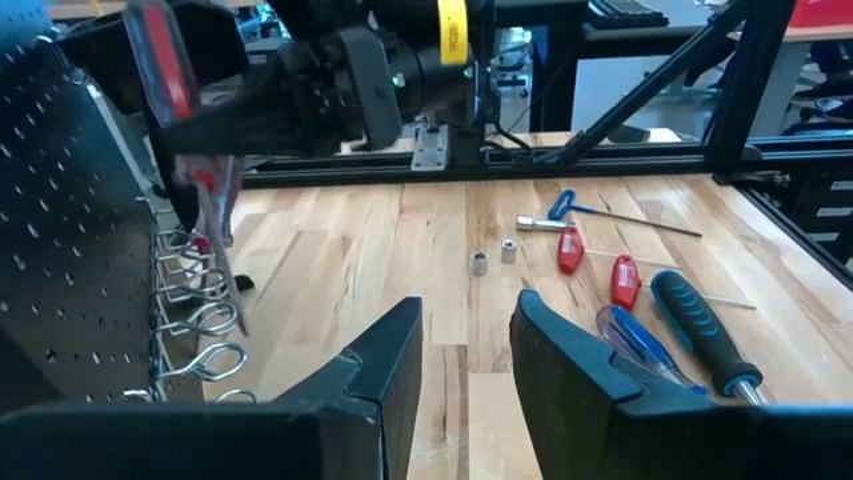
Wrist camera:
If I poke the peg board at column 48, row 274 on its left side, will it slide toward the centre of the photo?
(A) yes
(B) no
A
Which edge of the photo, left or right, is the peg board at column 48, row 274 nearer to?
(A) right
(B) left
B
